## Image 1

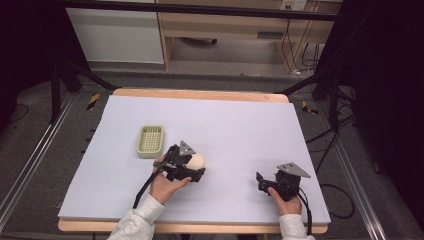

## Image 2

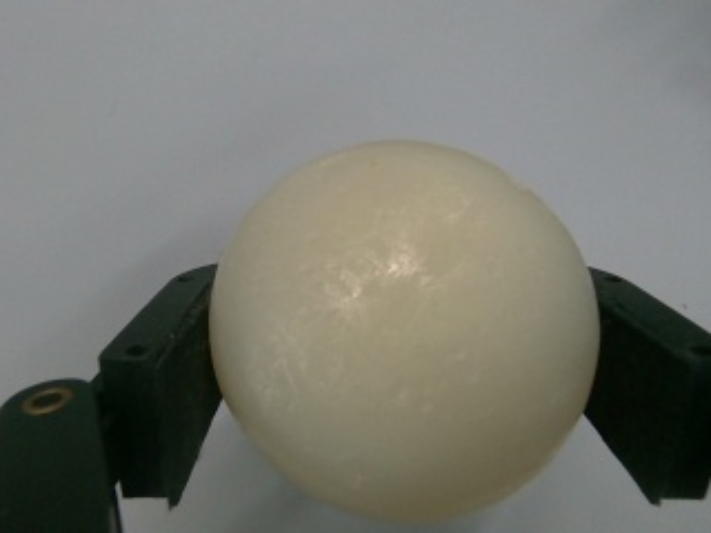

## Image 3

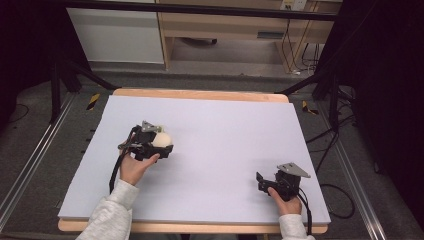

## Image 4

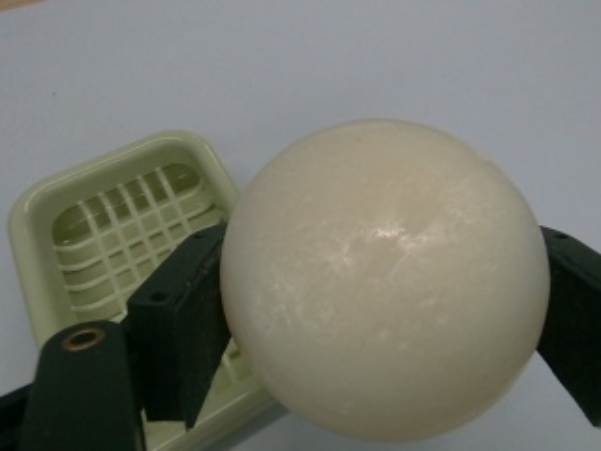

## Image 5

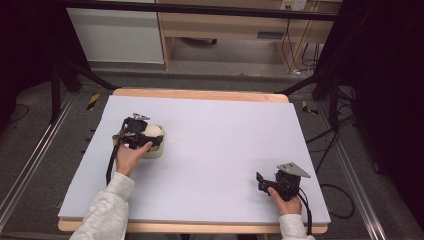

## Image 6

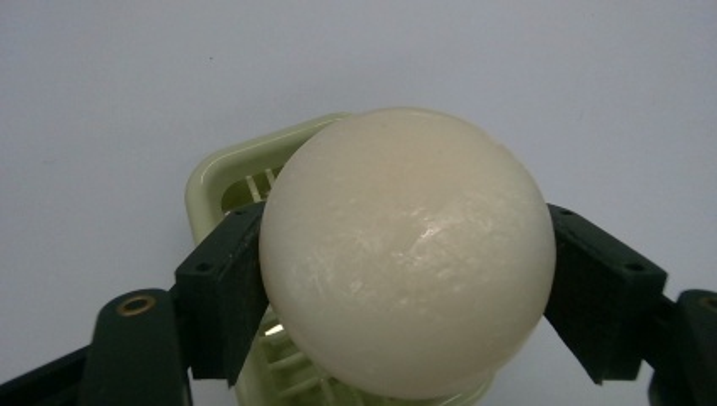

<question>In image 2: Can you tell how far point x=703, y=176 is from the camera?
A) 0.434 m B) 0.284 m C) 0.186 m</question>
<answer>C) 0.186 m</answer>
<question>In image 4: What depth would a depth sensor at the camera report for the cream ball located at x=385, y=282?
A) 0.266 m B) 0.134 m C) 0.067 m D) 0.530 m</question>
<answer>C) 0.067 m</answer>
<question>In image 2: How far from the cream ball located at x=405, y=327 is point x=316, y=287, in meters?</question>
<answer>0.014 m</answer>
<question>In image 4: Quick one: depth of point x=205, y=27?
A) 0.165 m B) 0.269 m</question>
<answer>B) 0.269 m</answer>
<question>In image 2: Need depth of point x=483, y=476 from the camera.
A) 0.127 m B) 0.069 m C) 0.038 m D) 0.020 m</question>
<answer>B) 0.069 m</answer>
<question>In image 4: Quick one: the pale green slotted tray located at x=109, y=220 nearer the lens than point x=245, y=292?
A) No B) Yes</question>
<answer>A) No</answer>
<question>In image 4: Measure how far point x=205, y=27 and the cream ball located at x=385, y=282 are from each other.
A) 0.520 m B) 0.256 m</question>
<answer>B) 0.256 m</answer>
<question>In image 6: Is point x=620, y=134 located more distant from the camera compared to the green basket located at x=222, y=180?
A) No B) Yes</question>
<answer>B) Yes</answer>
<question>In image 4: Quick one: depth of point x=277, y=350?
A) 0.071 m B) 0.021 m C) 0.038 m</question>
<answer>A) 0.071 m</answer>
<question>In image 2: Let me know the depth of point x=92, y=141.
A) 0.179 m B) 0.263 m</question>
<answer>A) 0.179 m</answer>
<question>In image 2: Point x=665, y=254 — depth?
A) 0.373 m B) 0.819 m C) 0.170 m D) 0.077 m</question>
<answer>C) 0.170 m</answer>
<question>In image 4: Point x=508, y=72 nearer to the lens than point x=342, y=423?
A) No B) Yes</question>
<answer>A) No</answer>
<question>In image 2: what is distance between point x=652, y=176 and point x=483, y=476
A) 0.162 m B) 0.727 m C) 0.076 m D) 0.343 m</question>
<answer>A) 0.162 m</answer>
